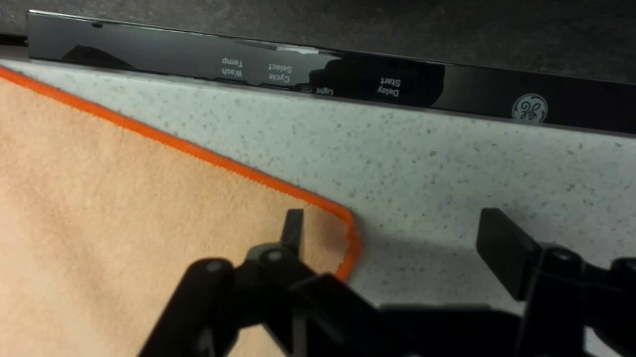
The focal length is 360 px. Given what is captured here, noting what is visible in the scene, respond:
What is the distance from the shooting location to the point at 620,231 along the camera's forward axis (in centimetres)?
17.4

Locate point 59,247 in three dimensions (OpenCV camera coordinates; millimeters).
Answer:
(-139, 37, 196)

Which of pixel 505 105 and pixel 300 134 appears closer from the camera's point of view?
pixel 300 134

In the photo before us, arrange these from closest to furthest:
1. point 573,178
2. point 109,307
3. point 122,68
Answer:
point 573,178, point 109,307, point 122,68

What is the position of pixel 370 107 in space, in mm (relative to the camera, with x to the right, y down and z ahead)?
(23, -32, 163)

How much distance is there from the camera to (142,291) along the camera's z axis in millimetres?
200

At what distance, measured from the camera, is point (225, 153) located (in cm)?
17.4

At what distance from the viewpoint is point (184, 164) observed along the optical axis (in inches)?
6.94

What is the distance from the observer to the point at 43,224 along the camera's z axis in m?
0.192

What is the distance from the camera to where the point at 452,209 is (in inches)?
6.86

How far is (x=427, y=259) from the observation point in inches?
7.20

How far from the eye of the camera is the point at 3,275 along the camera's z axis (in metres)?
0.204

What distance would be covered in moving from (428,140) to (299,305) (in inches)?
4.03

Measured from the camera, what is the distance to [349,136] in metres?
0.167

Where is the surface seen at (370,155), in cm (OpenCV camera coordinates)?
(2.4, -1.1, 16.9)

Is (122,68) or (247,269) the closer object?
(247,269)

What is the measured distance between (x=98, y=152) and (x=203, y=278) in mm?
113

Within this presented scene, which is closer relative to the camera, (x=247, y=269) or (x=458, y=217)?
(x=247, y=269)

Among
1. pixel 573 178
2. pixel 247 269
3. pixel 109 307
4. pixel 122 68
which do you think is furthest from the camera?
pixel 122 68

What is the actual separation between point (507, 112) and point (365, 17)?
0.831 meters

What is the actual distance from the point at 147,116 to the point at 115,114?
1.5 centimetres

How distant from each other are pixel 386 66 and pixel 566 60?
3.188 ft

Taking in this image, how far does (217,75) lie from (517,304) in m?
0.212
